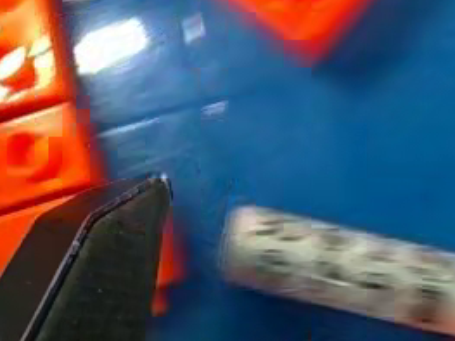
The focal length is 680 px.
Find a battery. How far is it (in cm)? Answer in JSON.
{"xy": [286, 255], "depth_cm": 11.1}
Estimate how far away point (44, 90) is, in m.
0.12
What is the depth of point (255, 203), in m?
0.12
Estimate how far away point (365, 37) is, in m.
0.13
